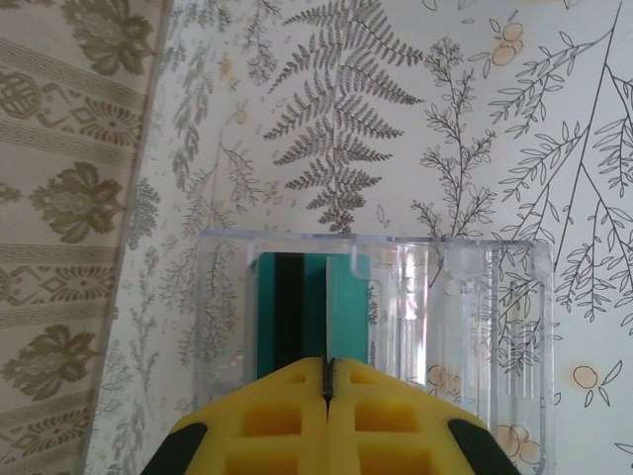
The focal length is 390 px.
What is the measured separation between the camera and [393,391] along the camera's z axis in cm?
7.3

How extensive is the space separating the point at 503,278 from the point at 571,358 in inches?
1.57

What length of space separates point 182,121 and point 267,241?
0.126 metres

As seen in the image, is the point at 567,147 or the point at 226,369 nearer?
the point at 567,147

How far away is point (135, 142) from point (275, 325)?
299mm

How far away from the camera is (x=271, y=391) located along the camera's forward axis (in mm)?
74

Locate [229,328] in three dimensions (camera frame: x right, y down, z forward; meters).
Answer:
(-0.059, 0.059, 0.254)

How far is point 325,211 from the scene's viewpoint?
21.9cm

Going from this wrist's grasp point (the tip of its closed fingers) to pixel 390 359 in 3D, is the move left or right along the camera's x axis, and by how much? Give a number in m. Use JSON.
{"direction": "right", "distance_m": 0.033}

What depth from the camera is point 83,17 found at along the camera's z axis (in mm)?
290

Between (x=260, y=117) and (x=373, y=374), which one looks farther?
(x=260, y=117)

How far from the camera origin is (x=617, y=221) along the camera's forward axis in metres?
0.149

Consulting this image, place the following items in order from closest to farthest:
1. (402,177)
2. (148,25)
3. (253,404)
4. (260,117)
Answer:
(253,404), (402,177), (260,117), (148,25)

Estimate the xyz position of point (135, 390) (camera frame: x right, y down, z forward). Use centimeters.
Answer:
(-14.8, 12.2, 30.5)

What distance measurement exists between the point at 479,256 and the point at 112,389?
1.022ft

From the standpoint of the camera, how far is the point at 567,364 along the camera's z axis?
155 mm

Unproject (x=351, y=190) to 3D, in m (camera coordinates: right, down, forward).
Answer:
(0.017, -0.026, 0.212)

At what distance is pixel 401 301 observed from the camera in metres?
0.190

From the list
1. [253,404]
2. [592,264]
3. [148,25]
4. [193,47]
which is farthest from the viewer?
[148,25]

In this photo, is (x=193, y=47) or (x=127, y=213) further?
(x=127, y=213)

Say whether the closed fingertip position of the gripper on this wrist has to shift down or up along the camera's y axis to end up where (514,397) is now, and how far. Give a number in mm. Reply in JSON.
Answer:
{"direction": "down", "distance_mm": 34}

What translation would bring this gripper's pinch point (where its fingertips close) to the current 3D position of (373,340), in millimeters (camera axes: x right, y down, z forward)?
(25, 17, 99)

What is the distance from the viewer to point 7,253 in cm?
28.7

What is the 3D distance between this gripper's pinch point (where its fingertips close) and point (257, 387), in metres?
0.023

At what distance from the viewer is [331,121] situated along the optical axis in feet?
0.724

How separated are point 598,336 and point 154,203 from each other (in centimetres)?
29.3
